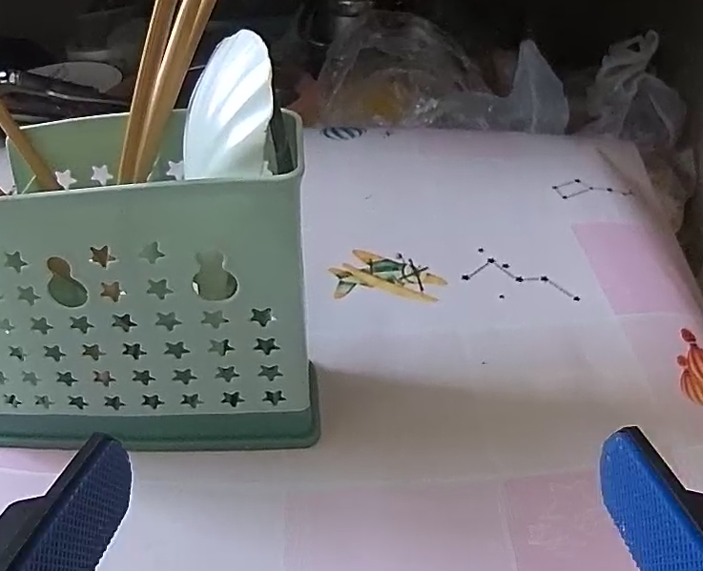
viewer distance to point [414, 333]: 13 inches
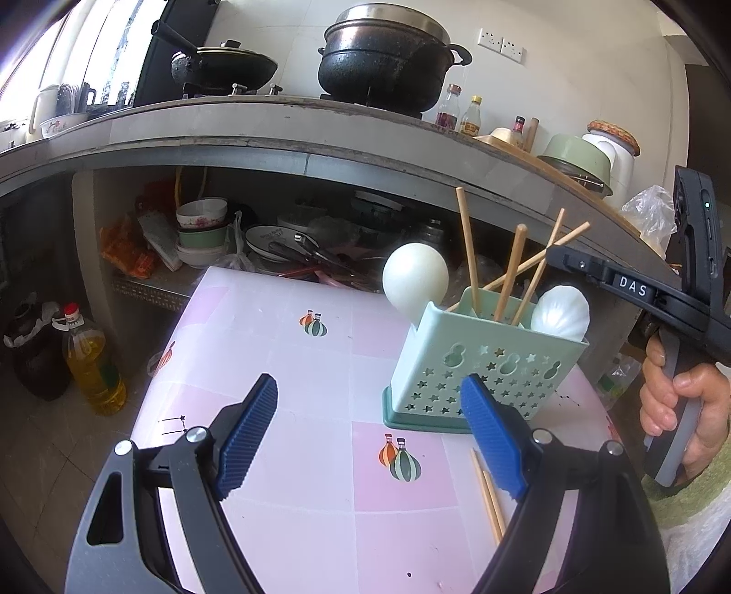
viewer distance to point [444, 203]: 16 inches
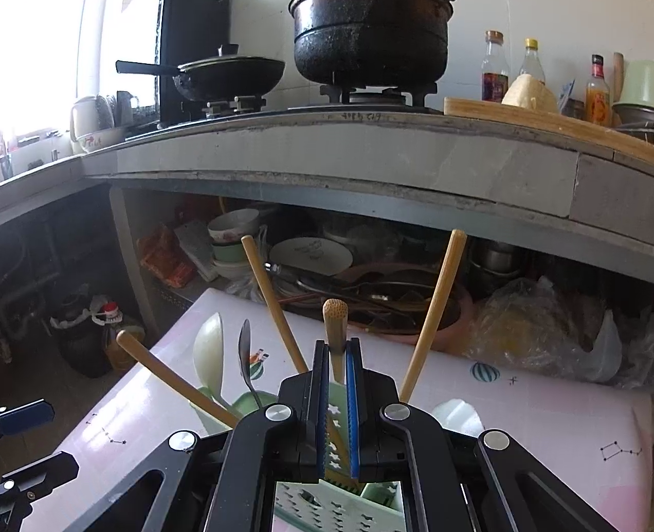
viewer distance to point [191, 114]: 26 inches
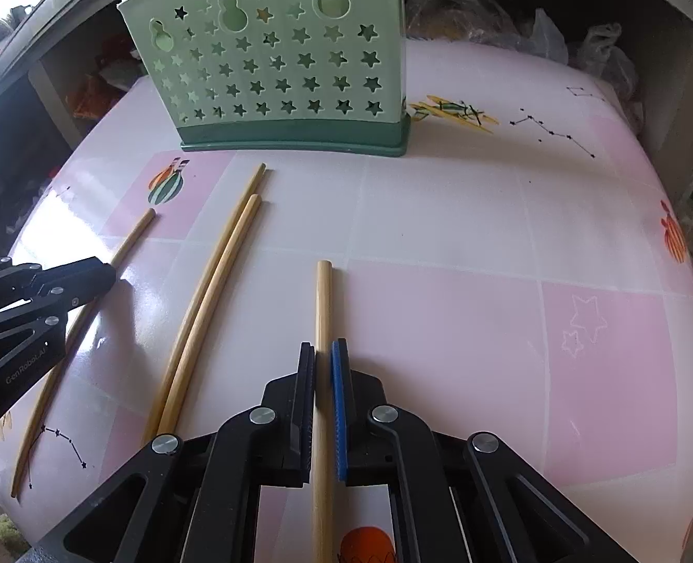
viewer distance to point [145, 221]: 7 inches
